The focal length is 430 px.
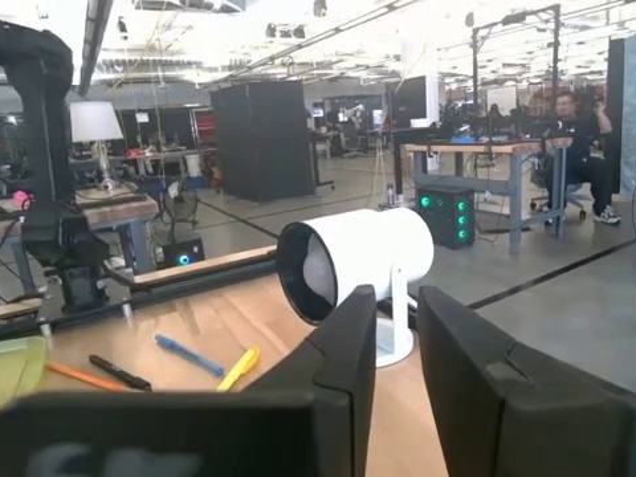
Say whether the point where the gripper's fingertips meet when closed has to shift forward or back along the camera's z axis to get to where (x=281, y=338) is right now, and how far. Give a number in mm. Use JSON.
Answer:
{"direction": "forward", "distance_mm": 450}

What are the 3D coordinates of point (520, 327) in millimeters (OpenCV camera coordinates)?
(1090, 482, 2202)

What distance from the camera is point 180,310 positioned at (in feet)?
2.255

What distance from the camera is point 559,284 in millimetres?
2653

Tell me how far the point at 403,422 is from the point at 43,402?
15.10 inches

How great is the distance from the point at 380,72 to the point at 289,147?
142.6 cm

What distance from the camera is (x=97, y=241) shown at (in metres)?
0.706

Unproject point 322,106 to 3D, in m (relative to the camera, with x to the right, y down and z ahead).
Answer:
(0.066, -1.543, 4.978)

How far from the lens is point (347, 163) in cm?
494.2

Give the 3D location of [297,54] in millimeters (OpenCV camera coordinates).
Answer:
(-230, -2164, 5024)

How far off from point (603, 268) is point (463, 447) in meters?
3.373

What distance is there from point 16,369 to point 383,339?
452 mm

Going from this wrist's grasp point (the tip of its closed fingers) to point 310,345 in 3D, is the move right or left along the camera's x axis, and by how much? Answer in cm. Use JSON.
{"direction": "left", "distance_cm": 2.2}

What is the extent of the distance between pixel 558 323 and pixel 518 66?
2.837m

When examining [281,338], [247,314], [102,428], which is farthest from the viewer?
[247,314]

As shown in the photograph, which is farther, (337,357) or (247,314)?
(247,314)

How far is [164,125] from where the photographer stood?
496.8 centimetres

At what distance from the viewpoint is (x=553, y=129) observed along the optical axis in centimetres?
307.7

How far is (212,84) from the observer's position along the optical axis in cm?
501.0

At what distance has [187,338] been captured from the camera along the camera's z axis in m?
0.591

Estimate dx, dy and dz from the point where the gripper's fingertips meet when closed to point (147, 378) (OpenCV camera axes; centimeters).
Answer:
(-21.3, 14.1, 39.5)

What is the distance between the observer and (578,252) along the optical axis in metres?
3.147

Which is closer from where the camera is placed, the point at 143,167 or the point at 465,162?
the point at 465,162

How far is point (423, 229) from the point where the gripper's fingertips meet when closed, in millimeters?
388

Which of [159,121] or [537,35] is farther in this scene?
[159,121]

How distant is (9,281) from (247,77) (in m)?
3.710

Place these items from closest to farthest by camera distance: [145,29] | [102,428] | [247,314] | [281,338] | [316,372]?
[102,428]
[316,372]
[281,338]
[247,314]
[145,29]
